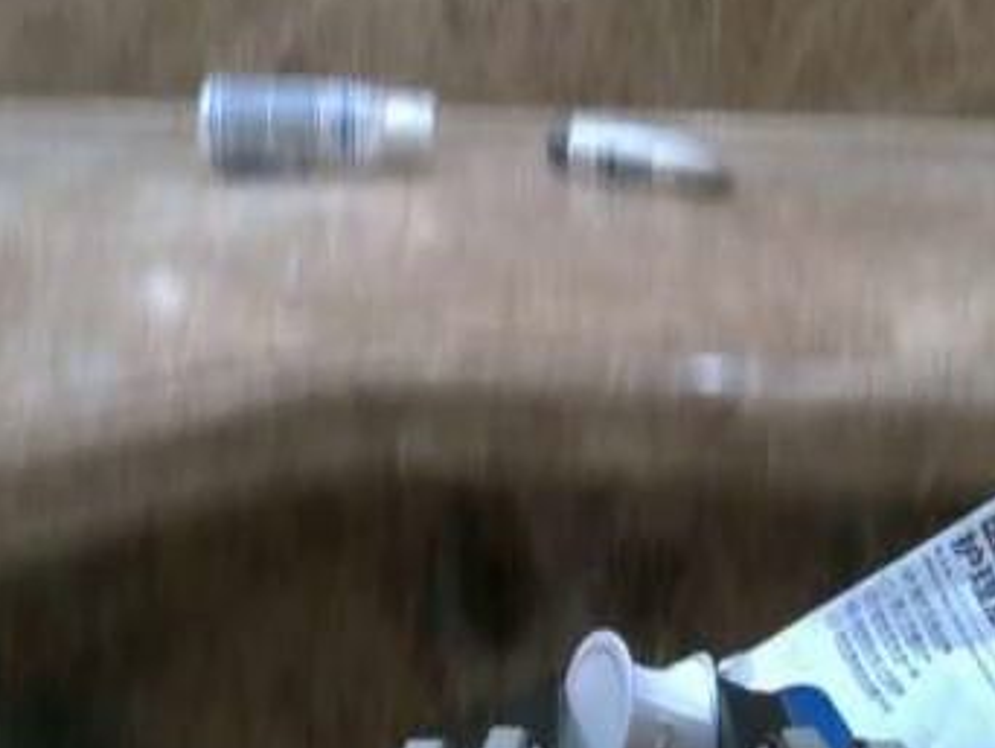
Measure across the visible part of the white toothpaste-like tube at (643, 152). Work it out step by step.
Actual size ≈ 10.1 cm
Edges: (550, 143), (718, 160)
Size in pixels = √((718 − 550)² + (160 − 143)²) = 169 px
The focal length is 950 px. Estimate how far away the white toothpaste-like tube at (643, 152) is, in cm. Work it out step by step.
Distance from the camera = focal length × actual size ÷ size in pixels = 950 × 10.1 ÷ 169 = 56.8 cm
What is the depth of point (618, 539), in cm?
31.2
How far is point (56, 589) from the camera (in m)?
0.326
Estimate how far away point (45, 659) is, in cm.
33.4
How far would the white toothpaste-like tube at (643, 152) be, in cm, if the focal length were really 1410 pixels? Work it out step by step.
Distance from the camera = focal length × actual size ÷ size in pixels = 1410 × 10.1 ÷ 169 = 84.3 cm
